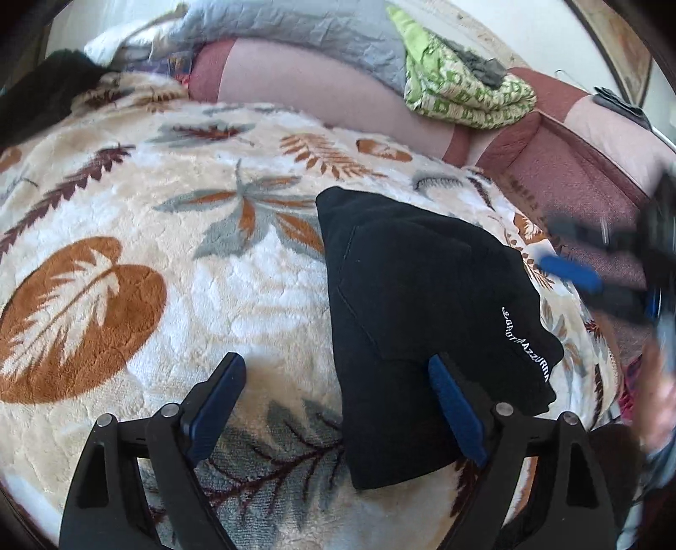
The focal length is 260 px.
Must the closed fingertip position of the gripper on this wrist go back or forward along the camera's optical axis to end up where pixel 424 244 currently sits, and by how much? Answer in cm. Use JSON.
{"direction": "forward", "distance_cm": 2.3}

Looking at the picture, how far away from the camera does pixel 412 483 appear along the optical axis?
10.1 cm

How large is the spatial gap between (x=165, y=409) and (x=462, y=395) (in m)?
0.103

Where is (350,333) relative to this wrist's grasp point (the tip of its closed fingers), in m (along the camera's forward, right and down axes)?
(0.002, 0.007, -0.009)

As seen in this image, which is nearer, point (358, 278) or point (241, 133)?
point (358, 278)

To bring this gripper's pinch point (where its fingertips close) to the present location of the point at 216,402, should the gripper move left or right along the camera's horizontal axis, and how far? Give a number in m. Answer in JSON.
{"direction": "left", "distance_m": 0.043}

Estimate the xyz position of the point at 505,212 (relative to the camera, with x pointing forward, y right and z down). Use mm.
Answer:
(494, 393, -165)

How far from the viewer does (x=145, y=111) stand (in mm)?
284

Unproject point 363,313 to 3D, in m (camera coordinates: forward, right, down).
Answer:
(0.133, 0.014, 0.015)

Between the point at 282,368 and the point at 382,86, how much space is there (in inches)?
25.86

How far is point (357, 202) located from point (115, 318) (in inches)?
7.18

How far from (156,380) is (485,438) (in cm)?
13.3

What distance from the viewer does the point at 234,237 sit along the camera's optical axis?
0.575 feet

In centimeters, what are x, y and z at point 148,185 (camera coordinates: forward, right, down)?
(17.9, -17.3, -9.0)

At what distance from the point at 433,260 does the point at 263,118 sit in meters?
0.408

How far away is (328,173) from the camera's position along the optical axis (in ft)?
0.973

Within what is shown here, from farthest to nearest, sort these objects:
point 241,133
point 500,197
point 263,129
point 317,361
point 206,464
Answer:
1. point 500,197
2. point 263,129
3. point 241,133
4. point 317,361
5. point 206,464

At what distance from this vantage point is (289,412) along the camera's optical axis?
0.358ft

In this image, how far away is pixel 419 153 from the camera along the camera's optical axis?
564 millimetres

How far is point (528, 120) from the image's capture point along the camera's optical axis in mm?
533

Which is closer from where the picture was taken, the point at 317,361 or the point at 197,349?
the point at 197,349

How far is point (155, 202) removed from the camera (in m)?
0.169

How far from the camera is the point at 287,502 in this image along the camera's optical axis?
0.263 feet

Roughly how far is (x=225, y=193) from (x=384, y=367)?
0.634 ft

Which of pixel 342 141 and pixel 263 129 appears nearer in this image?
pixel 263 129

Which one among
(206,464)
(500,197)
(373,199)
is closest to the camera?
(206,464)

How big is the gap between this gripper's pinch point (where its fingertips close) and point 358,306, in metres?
0.026
